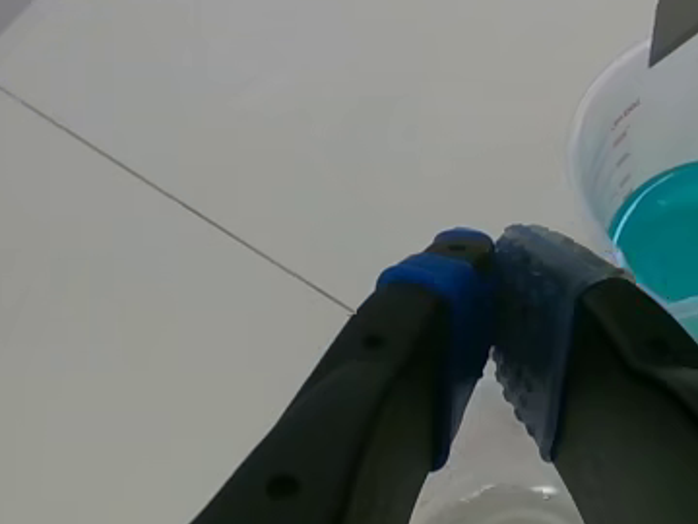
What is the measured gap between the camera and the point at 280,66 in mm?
377

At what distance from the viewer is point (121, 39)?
42.4cm

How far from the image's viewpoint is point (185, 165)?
36.8 cm

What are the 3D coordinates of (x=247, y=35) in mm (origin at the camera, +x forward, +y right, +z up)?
(394, -52, 116)

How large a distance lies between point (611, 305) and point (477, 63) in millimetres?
262

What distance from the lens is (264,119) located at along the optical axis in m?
0.365

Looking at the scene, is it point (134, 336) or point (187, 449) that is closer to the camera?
point (187, 449)

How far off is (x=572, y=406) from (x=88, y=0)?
1.395 ft

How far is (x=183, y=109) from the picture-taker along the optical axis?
0.385m

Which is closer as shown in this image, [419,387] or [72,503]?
[419,387]

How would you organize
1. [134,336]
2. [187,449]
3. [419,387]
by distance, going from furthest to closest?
[134,336]
[187,449]
[419,387]

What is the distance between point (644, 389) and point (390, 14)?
1.045 ft

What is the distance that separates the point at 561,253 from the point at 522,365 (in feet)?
0.063

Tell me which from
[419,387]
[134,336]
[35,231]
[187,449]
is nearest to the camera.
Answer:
[419,387]

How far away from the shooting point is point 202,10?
41.4cm

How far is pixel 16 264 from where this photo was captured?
374mm

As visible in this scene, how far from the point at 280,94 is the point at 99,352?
143mm

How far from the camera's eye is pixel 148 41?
16.37 inches

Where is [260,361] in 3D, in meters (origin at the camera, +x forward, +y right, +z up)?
(0.308, -0.034, -0.039)

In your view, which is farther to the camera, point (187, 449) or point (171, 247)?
point (171, 247)

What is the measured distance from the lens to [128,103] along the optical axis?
39.9 centimetres

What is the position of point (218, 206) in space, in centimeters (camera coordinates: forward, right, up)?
(35.0, -5.8, 2.5)

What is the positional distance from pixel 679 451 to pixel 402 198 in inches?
9.79
